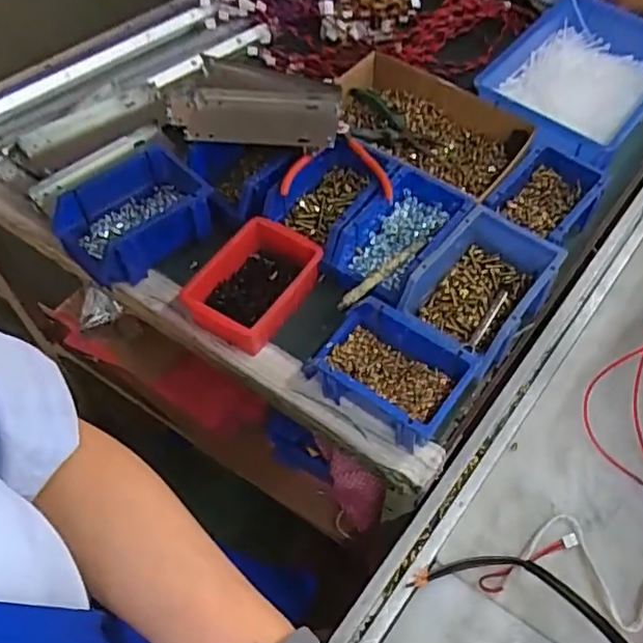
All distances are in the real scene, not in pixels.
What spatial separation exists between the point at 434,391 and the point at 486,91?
1.474 ft

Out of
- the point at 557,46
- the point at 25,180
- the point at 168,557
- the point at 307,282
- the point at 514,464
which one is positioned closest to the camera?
the point at 168,557

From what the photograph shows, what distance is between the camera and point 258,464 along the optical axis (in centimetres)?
103.3

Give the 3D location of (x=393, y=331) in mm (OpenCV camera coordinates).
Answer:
(80, 14, 661)

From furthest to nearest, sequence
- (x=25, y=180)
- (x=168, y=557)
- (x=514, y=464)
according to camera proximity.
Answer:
(x=25, y=180) → (x=514, y=464) → (x=168, y=557)

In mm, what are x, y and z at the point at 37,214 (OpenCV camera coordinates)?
(-333, -118, 809)

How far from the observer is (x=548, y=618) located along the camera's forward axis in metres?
0.536

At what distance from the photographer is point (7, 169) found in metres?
0.828

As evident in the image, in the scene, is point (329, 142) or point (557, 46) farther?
point (557, 46)

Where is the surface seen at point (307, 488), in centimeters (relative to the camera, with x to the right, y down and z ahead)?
(-2.1, 27.6, 97.5)

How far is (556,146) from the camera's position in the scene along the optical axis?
78.2 centimetres

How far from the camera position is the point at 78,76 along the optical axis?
94.8 cm

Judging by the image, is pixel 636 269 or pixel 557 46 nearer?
pixel 636 269

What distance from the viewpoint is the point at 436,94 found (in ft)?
2.767

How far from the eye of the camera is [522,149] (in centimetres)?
78.2

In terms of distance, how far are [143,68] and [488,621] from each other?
86.5cm

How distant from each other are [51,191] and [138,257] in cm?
14.7

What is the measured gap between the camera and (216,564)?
1.054 feet

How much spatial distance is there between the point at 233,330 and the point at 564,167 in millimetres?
462

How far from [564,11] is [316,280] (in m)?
0.544

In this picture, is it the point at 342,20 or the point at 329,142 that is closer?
the point at 329,142

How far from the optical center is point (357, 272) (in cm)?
73.0

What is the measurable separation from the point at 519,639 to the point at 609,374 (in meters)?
0.298
